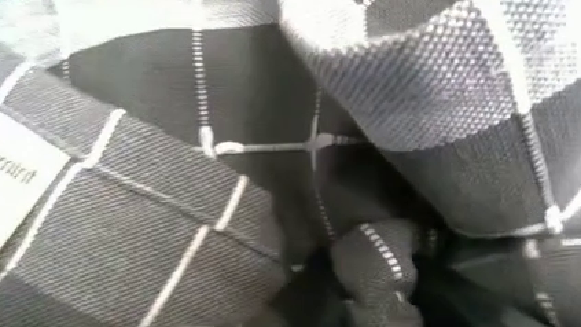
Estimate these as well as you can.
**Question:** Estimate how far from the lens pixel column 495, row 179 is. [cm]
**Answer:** 8.0 centimetres

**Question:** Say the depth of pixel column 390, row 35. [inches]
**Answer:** 2.8 inches

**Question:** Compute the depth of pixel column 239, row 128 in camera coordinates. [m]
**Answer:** 0.109 metres

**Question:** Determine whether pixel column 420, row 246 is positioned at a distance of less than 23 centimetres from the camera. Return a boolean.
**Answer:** true

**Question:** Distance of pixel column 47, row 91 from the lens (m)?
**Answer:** 0.108 metres

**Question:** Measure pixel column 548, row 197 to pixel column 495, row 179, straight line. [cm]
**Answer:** 1.2 centimetres

